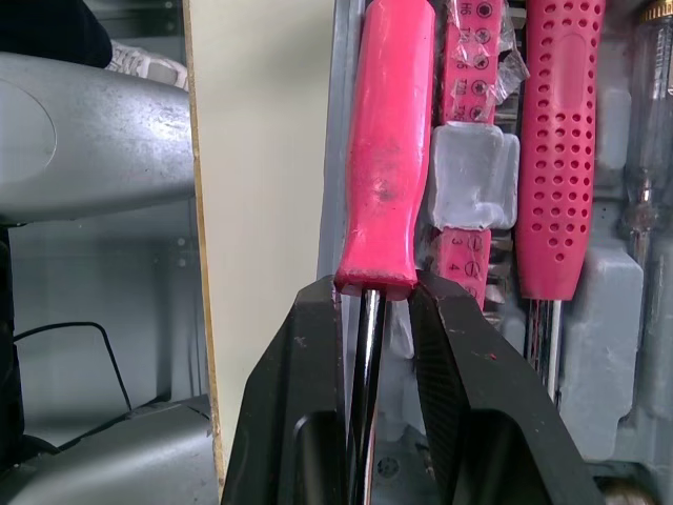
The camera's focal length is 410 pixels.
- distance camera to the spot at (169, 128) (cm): 27.1
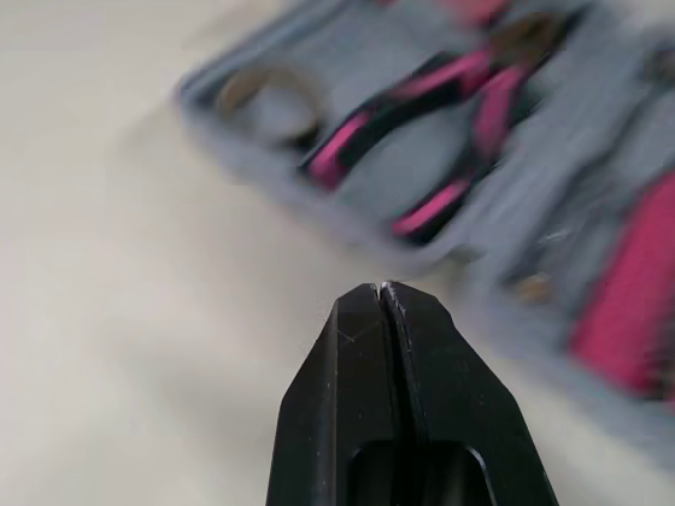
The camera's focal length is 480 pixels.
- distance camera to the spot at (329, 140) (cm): 17.8
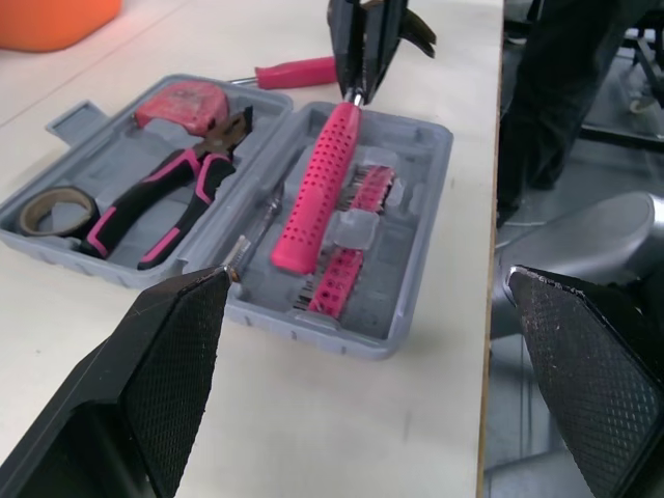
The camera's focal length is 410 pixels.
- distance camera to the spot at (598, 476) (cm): 6.7
